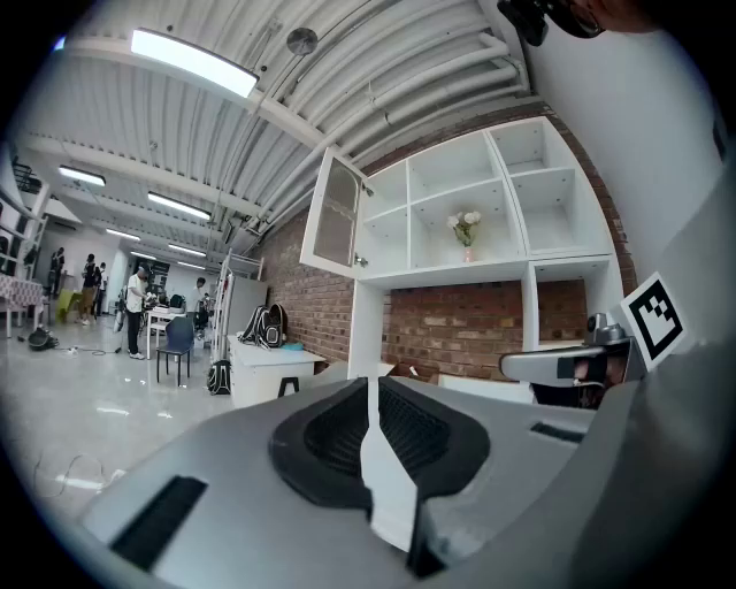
Question: Does point (260,329) or point (304,298) sit farther from the camera?
Answer: point (304,298)

Question: Tell me which of point (449,402) and point (265,273) is more distant from the lens.
Answer: point (265,273)

Question: How much is the distance from point (437,235) to point (216,257)? No need to be exact.
Answer: 5.2 metres

Question: Work out how much farther point (216,257) lies from the camera than point (473,143) does. No need to be exact.
Answer: 3.1 metres

Question: Compute the depth of point (437,235) in camera coordinates. No need to be exact.
Answer: 0.9 metres

Question: Find the real distance, not the image one, between point (265,273) and point (304,298). No need to be exact.
Answer: 1.6 metres

Question: How far apart are point (449,402) and point (260,329) in real space, point to point? No need to be exact.
Answer: 1.7 metres

